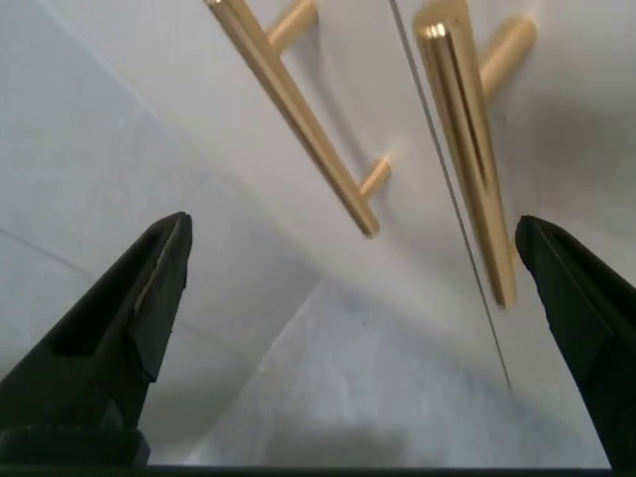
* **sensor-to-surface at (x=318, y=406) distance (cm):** 80.2
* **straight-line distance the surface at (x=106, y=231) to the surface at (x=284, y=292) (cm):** 33.7
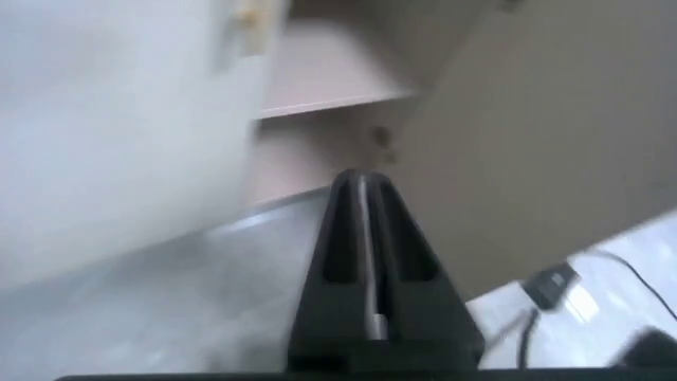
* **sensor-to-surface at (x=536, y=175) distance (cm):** 56.4
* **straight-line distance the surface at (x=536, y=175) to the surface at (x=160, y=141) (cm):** 56.3
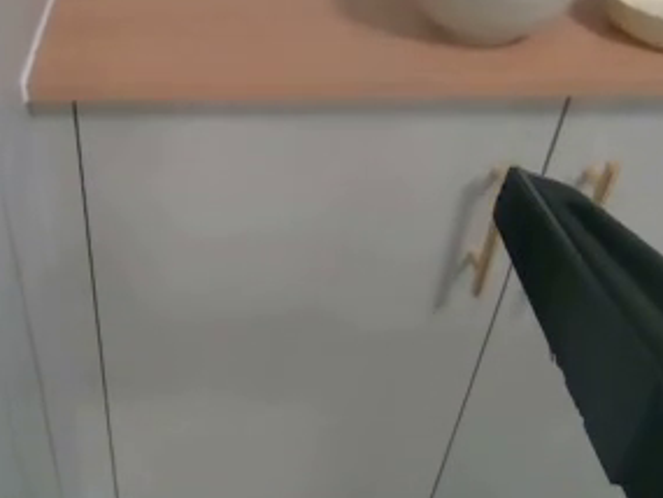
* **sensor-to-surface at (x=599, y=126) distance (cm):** 63.9
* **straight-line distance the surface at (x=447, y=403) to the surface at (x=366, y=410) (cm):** 8.8
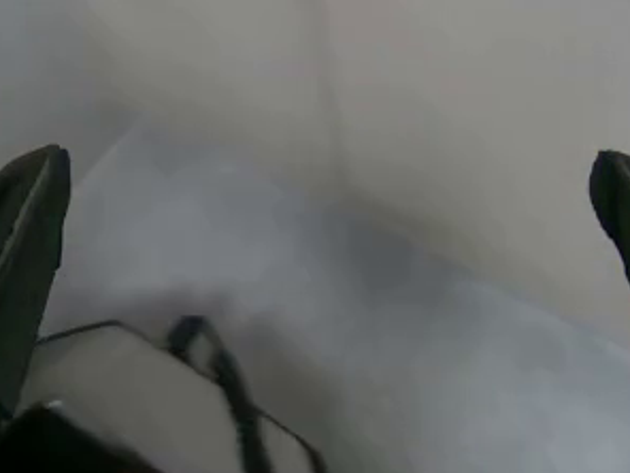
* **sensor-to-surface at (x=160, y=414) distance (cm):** 68.7
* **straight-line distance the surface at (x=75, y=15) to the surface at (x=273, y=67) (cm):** 32.3
